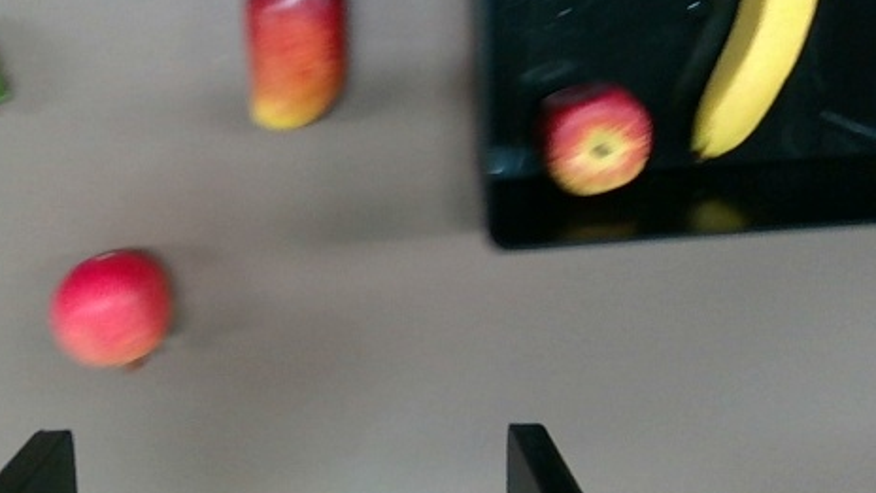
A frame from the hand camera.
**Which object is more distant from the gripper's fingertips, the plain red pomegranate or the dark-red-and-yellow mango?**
The plain red pomegranate.

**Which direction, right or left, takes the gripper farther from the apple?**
Left.

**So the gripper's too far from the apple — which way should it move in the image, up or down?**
Up.

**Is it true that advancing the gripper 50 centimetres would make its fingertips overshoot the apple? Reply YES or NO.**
YES.

